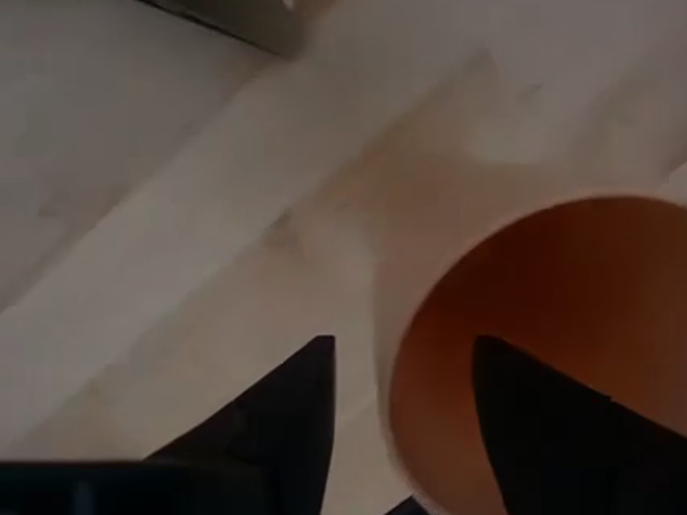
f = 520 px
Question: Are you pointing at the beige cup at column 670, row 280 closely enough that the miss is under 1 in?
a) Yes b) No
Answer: b) No

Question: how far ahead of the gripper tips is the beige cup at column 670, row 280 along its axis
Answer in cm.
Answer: 2.1 cm.

